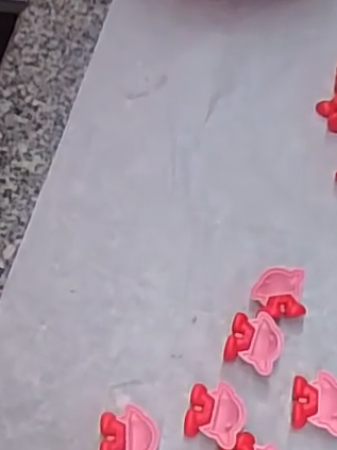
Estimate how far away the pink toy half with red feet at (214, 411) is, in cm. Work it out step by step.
Endpoints: (221, 382), (221, 448)
True size ≈ 3.9 cm
Size in pixels = 448 − 382 = 66 px
Focal length ≈ 620 px
Depth = focal length × true size / size in pixels = 620 × 3.9 / 66 = 36.6 cm
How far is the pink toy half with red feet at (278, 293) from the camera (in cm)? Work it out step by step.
Endpoints: (250, 293), (300, 293)
True size ≈ 3.2 cm
Size in pixels = 300 − 250 = 50 px
Depth = focal length × true size / size in pixels = 620 × 3.2 / 50 = 39.7 cm
